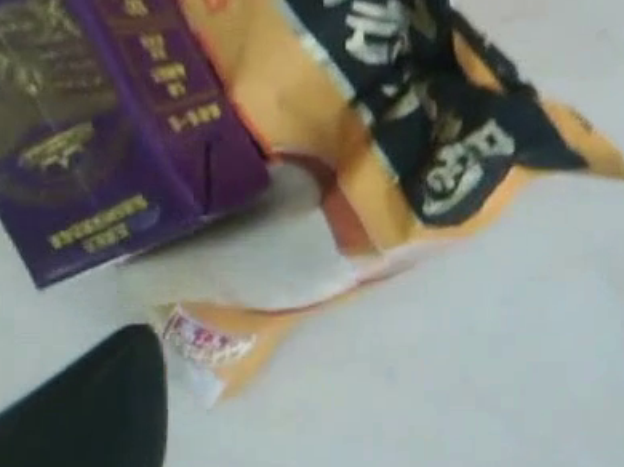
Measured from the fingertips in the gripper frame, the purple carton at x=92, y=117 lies 0.068 metres left, 0.024 metres up and 0.059 metres forward.
